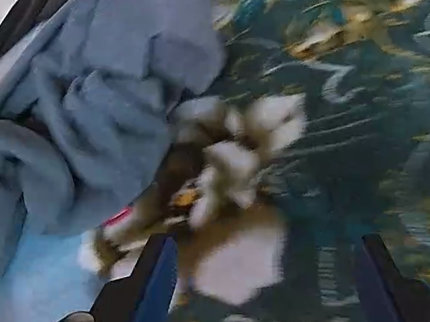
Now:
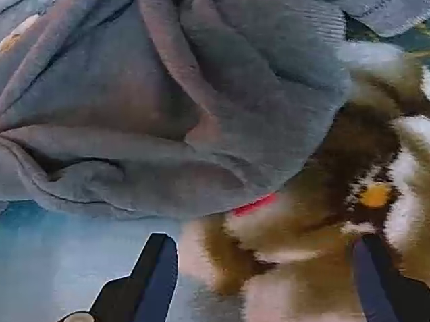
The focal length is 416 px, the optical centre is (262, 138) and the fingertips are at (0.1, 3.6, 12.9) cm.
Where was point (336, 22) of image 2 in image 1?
[156, 91]
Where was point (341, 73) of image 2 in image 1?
[159, 123]
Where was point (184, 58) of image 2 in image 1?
[63, 130]
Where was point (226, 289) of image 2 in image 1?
[103, 271]
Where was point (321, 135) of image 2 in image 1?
[154, 166]
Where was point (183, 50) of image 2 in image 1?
[64, 125]
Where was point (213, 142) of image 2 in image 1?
[83, 178]
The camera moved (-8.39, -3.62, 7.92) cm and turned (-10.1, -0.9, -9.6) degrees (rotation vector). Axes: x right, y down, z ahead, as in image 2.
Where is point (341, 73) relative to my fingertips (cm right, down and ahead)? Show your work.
Same point in image 1: (159, 123)
Lens distortion: small
With the camera's turn undone = (159, 123) rotated by (10.1, 0.9, 9.6) degrees = (174, 32)
Parallax in x = 174 - 341 = -167 px
Pixels from centre = 174 - 262 = -88 px
Depth = (focal length * move right - pixels from centre * move ahead) / parallax = (416 * (-8.39) - (-88) * 7.92) / (-167) = (-3490.24 - (-696.96)) / (-167) = -2793.28 / (-167) = 16.7 cm
Right of the camera ~ 3.3 cm
Down from the camera ~ -2.7 cm
Offset = (right, down, depth) - fingertips = (3.3, -2.7, 16.7) - (0.1, 3.6, 12.9) = (3.2, -6.3, 3.8) cm
Between the fingers? no
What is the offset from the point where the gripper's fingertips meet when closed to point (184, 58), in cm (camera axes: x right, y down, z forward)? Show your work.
Same point in image 1: (63, 130)
Lens distortion: too large to triangulate
Depth by eye ~ 15.4 cm
Right of the camera = (x - centre x) * depth / focal length = (184 - 262) * 15.4 / 416 = -2.9 cm
Down from the camera = (y - centre y) * depth / focal length = (58 - 138) * 15.4 / 416 = -3.0 cm
Offset = (right, down, depth) - fingertips = (-2.9, -3.0, 15.4) - (0.1, 3.6, 12.9) = (-3.0, -6.6, 2.5) cm
Between the fingers? no
